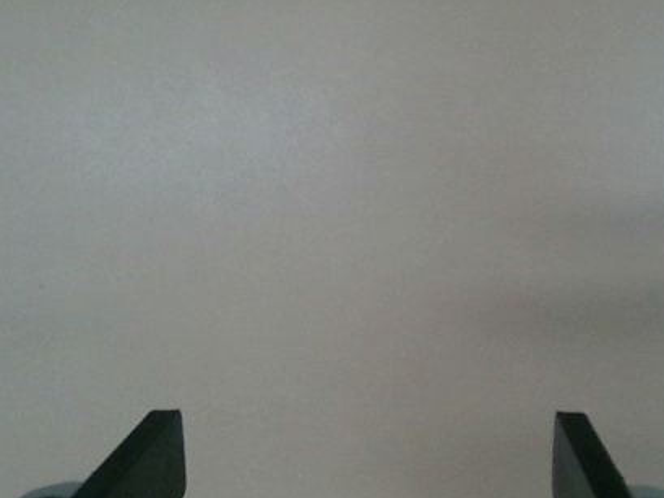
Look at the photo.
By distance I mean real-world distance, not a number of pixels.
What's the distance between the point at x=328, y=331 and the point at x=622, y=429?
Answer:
About 11.9 inches.
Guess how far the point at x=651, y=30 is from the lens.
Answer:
About 21.4 inches.
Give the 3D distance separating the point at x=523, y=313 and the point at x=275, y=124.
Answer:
About 11.8 inches.
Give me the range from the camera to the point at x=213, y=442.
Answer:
About 25.6 inches.
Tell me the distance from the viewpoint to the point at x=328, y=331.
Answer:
About 24.4 inches.
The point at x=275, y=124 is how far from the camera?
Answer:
About 23.8 inches.
